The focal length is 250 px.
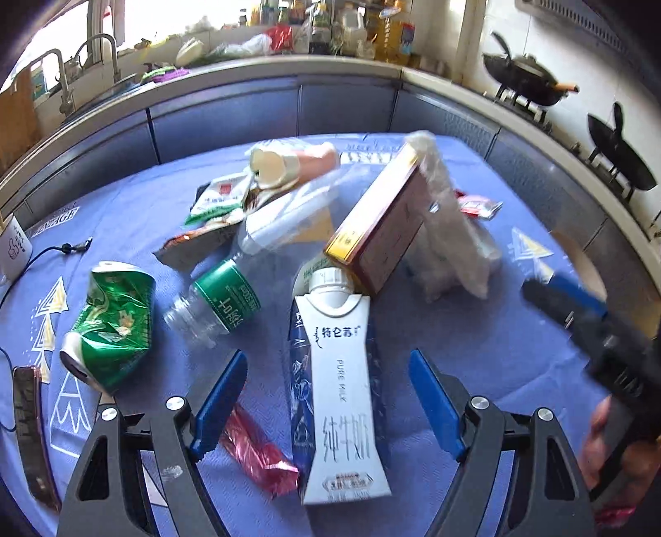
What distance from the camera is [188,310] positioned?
132 mm

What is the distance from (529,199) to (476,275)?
58.5 cm

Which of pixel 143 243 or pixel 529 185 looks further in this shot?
pixel 529 185

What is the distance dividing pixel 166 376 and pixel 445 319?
228 millimetres

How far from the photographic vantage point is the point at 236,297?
141 mm

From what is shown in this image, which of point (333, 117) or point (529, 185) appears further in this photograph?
point (333, 117)

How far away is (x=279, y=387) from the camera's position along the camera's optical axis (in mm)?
159

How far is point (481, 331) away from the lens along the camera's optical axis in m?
0.194

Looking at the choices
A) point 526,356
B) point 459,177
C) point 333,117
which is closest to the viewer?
point 526,356

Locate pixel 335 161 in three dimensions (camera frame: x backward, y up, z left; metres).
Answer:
(-0.240, 0.126, -0.009)

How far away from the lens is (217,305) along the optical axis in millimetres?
136

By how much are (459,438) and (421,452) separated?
0.106 meters

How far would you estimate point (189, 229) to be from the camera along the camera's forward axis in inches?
9.27

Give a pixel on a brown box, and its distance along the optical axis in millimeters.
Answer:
(379,231), 136 millimeters

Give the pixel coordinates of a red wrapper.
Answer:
(256,450)

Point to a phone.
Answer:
(29,430)

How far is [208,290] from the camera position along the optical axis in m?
0.135

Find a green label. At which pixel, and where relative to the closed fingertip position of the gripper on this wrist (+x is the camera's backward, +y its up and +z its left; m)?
(223,305), offset (-0.007, 0.022, 0.059)

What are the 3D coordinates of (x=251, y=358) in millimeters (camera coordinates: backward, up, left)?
(-168, -52, 53)

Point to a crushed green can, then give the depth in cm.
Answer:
(112, 326), 13.5 cm

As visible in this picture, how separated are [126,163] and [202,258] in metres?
0.489

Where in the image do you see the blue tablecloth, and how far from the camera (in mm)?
(475, 338), 190 mm

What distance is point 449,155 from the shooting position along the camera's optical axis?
1.237 ft
